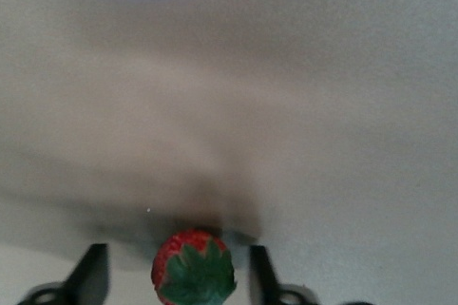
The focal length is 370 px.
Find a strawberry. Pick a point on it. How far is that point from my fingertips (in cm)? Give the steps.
Where the fingertips would meet: pixel (181, 262), depth ≈ 16.4 cm
Strawberry: pixel (191, 275), depth ≈ 13.2 cm
Forward = object depth - fingertip depth = 13.2 - 16.4 = -3.2 cm
Right of the fingertips ≈ 0.6 cm
Down from the fingertips ≈ -0.7 cm
Straight-line distance = sqrt(forward^2 + right^2 + down^2) = sqrt((-3.2)^2 + 0.6^2 + (-0.7)^2) = 3.3 cm
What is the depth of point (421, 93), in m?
0.116
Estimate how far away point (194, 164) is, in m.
0.133
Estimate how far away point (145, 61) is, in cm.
11.2
